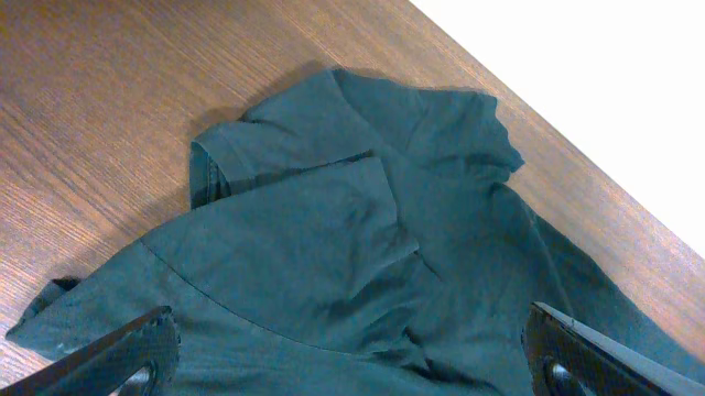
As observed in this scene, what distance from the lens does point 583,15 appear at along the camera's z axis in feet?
1.244

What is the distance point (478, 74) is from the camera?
46.7cm

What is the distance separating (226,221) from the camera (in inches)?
12.24

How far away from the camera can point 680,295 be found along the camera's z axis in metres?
0.500

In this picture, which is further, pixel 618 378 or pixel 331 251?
pixel 331 251

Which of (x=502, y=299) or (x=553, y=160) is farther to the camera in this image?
(x=553, y=160)

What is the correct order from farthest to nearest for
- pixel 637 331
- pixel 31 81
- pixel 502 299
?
pixel 637 331 → pixel 502 299 → pixel 31 81

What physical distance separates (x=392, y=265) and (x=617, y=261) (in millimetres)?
333

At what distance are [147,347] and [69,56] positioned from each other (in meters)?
0.343

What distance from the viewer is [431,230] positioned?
38.8cm

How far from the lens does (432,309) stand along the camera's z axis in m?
0.367

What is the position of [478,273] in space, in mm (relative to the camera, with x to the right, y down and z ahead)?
(139, 84, 398)

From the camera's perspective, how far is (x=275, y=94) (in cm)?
35.9

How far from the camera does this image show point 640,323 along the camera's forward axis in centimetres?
46.0

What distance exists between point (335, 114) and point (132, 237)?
21.9cm

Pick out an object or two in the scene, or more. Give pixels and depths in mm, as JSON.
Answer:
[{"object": "sleeve", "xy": [296, 238], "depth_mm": 332}]

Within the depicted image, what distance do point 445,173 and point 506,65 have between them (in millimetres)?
180

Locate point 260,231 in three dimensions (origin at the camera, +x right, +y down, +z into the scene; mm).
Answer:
(-84, 30, 321)
